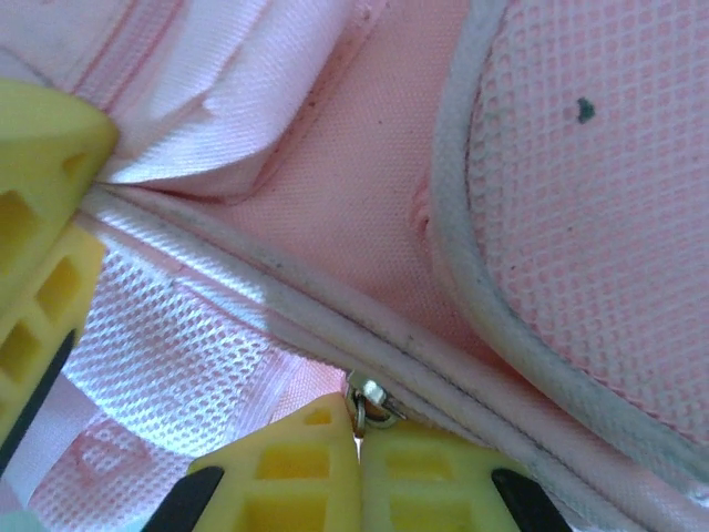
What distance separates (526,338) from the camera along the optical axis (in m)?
0.071

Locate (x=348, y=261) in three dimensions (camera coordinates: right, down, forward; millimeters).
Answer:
(-1, -1, 76)

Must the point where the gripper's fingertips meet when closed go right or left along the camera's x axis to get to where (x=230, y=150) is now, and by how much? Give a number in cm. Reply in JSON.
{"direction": "left", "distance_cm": 2.2}

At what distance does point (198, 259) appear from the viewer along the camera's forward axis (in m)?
0.075

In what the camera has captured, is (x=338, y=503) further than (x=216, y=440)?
No

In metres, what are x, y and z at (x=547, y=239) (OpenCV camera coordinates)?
(0.031, -0.004, 0.069)

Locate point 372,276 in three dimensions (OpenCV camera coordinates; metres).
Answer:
(0.004, 0.002, 0.077)

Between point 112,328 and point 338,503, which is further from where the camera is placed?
point 112,328

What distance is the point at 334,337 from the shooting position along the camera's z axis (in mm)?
72

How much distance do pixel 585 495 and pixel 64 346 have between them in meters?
0.094

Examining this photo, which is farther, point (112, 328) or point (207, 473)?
point (112, 328)

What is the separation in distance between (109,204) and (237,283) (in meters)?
0.027

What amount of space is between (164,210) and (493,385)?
0.065m

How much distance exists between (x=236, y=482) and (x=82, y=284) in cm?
4.6

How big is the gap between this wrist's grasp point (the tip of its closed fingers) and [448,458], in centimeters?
2.9

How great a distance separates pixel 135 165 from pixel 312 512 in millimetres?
63

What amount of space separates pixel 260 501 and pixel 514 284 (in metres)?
0.050

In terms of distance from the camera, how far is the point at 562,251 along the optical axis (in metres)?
0.069

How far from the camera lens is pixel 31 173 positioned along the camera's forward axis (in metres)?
0.060

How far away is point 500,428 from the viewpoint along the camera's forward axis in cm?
7.3

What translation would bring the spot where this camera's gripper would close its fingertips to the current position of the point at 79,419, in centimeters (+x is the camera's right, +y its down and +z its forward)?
(-6.6, 0.3, 0.8)

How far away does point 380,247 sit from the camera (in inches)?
2.98

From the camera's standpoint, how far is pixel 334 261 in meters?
0.077

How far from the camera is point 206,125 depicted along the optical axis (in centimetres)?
7.4
